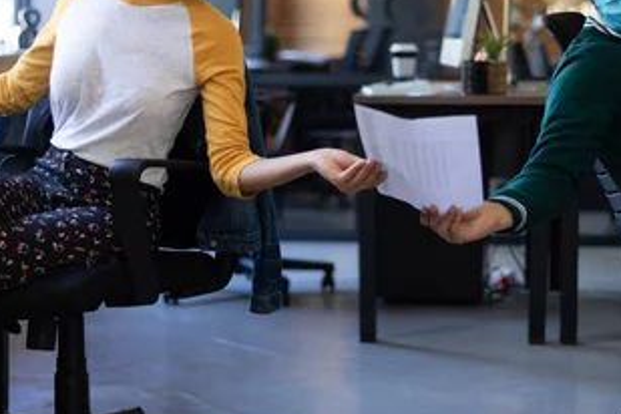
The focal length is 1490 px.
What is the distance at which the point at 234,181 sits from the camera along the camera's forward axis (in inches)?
112

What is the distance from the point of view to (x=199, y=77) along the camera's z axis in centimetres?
302

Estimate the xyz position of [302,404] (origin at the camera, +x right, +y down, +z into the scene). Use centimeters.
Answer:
(-2, 51, 387)

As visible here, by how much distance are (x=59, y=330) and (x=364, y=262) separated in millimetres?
1845

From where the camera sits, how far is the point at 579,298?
554cm

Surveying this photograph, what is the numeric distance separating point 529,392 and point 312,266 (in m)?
1.77

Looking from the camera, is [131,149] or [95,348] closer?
[131,149]

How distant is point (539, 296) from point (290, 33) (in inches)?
121

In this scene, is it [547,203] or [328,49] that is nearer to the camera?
[547,203]

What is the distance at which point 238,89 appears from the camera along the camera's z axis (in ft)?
9.87

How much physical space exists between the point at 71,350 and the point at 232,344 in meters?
1.63

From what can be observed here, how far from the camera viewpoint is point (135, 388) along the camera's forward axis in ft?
13.3

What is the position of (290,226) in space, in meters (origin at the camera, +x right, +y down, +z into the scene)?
(-0.10, 0.09, 7.28)

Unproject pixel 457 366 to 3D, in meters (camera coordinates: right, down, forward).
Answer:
(0.43, 0.47, 4.33)

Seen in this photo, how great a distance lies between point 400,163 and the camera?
2.44 metres

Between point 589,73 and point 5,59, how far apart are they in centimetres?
197

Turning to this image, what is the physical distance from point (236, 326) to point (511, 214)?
254 centimetres

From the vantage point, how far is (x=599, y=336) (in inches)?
188

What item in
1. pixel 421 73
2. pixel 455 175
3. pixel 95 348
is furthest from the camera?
pixel 421 73

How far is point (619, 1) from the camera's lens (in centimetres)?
299

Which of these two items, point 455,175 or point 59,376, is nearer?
point 455,175

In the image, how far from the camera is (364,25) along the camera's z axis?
287 inches

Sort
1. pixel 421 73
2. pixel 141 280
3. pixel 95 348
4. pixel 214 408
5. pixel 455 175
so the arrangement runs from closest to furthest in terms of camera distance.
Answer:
pixel 455 175 < pixel 141 280 < pixel 214 408 < pixel 95 348 < pixel 421 73
